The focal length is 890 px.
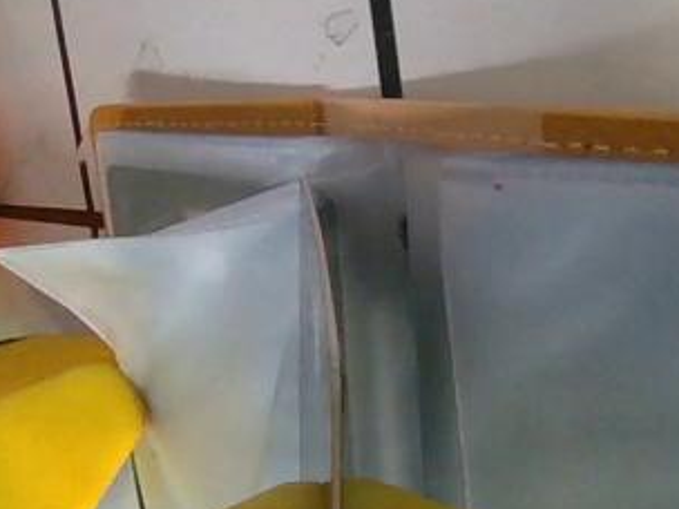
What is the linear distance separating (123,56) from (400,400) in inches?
3.52

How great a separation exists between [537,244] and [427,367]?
0.025 m

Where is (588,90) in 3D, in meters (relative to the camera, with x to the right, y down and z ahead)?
(0.026, -0.017, 0.090)

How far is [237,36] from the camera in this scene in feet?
0.444

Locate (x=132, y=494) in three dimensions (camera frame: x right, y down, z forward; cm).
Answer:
(-4.9, 5.6, 20.8)

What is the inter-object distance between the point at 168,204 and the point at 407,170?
60 millimetres

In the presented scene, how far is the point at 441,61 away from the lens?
0.105 m

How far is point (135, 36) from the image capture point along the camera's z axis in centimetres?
16.0

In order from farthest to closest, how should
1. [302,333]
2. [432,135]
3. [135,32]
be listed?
[135,32]
[302,333]
[432,135]

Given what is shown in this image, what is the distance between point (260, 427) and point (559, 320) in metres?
0.061

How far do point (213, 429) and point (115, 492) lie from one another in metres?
0.081

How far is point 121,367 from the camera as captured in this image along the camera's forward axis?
0.530 feet

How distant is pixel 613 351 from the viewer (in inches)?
3.62

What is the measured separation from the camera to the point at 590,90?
0.090m

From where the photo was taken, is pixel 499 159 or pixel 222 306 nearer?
pixel 499 159

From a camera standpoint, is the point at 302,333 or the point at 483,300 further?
the point at 302,333

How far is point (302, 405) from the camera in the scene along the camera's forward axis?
0.426ft

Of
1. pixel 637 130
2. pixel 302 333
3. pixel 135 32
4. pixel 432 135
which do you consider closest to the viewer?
pixel 637 130

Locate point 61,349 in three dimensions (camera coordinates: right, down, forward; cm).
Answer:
(-5.5, 1.9, 17.4)

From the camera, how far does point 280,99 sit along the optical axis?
0.130 metres

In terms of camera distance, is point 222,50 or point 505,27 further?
point 222,50

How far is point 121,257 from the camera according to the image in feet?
0.464
